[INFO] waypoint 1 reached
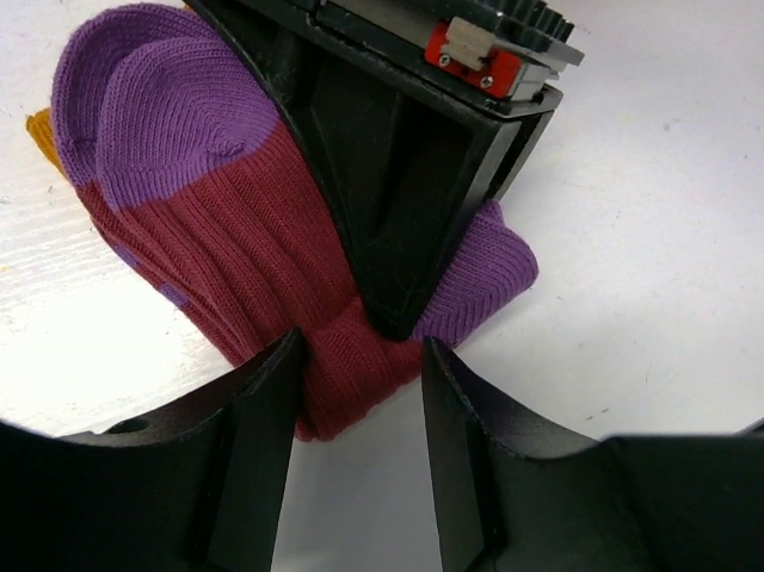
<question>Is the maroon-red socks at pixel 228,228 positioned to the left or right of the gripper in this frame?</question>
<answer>Left.</answer>
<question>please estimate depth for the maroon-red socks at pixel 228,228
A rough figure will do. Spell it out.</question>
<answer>One hundred forty-seven millimetres.</answer>
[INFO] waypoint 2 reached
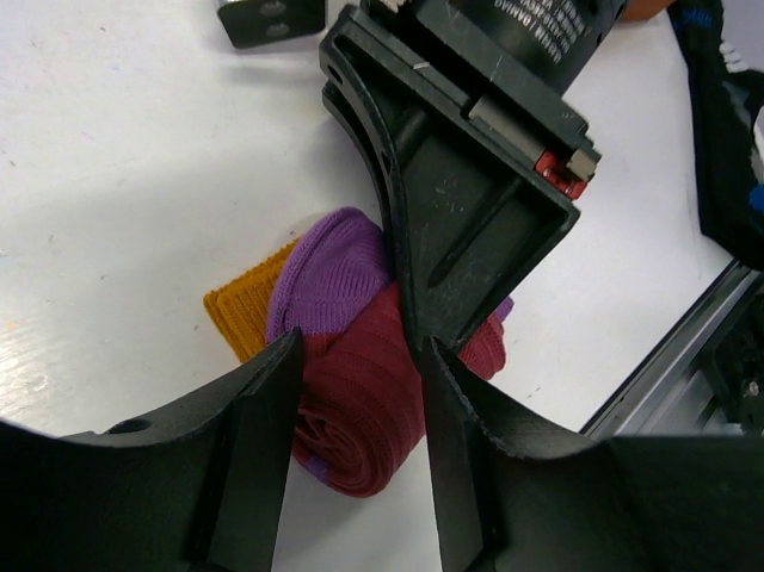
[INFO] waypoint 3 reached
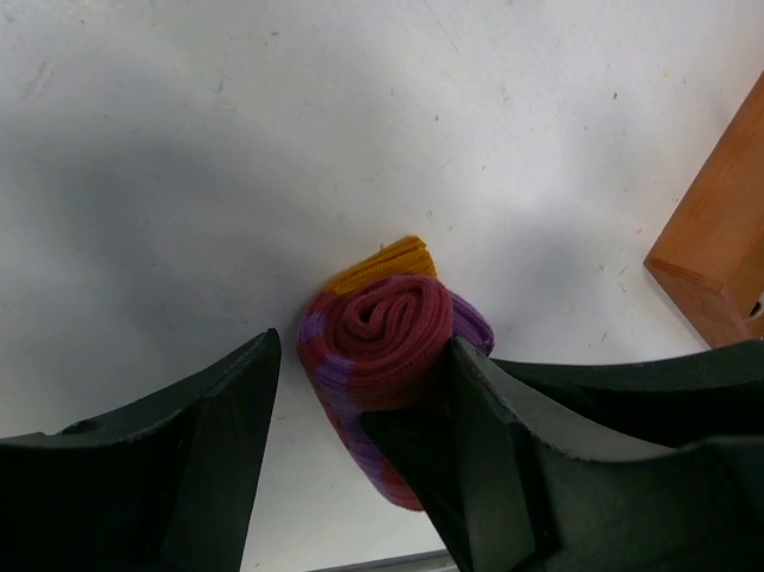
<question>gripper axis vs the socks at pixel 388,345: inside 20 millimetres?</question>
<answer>Yes.</answer>
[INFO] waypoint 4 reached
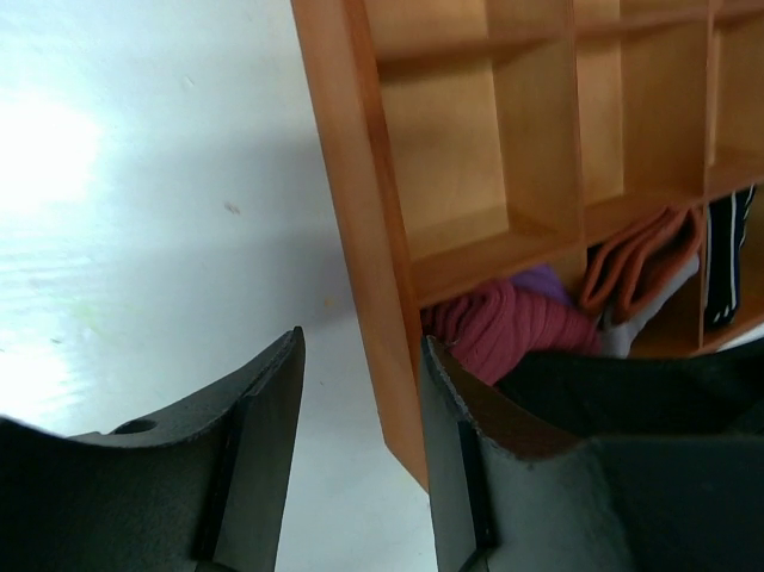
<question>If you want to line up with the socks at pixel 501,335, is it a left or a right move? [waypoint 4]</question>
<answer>Right.</answer>
